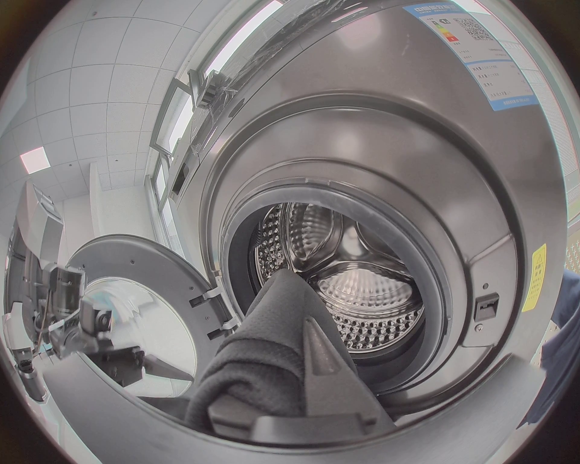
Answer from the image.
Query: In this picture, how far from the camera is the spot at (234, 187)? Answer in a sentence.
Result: Along the camera's viewing axis, the spot at (234, 187) is 19.5 centimetres out.
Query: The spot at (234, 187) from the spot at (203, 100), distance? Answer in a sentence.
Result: A straight line from the spot at (234, 187) to the spot at (203, 100) would be 13.0 centimetres long.
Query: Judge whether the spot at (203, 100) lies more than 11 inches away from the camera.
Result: No.
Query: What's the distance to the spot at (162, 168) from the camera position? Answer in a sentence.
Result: In this image, the depth of the spot at (162, 168) is roughly 209.5 centimetres.
